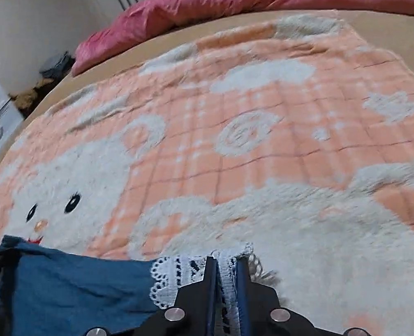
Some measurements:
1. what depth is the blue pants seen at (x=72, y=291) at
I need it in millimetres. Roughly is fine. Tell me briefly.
Depth: 167 mm.
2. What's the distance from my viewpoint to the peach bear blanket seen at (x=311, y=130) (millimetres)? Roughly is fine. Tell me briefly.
About 222 mm from the camera.
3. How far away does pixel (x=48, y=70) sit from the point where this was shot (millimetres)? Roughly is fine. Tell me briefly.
Its depth is about 1935 mm.
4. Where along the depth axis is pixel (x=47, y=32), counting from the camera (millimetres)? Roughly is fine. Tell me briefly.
Roughly 2059 mm.
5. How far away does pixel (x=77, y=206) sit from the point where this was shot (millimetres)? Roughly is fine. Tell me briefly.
The depth is 289 mm.
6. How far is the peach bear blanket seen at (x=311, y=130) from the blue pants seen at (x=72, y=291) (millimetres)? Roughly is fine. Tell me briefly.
Approximately 254 mm.
